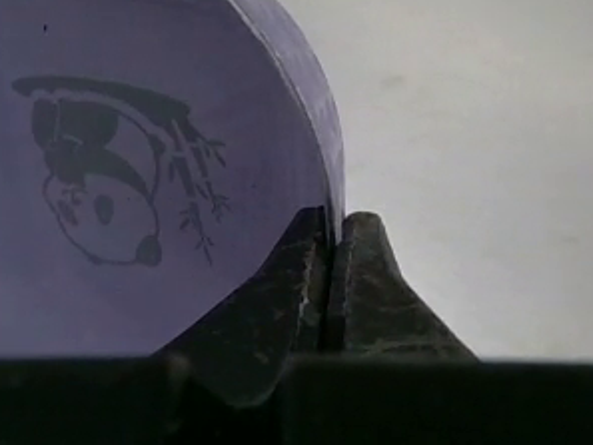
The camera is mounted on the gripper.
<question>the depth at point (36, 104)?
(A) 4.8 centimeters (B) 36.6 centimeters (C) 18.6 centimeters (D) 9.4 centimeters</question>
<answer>(C)</answer>
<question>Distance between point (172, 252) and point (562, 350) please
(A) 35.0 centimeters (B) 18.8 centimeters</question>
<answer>(B)</answer>
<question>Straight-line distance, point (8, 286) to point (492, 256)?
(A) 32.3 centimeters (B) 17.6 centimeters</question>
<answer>(B)</answer>
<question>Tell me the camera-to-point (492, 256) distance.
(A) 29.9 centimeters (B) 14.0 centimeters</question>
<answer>(A)</answer>
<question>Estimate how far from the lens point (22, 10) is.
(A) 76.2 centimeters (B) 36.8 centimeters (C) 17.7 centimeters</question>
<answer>(C)</answer>
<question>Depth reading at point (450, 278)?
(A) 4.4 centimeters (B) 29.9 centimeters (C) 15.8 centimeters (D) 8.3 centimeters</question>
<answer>(B)</answer>
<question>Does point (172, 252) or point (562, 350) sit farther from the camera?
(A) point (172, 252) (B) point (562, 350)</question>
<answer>(B)</answer>
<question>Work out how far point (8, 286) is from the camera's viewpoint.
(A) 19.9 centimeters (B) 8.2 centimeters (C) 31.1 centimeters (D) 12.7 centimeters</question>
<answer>(A)</answer>
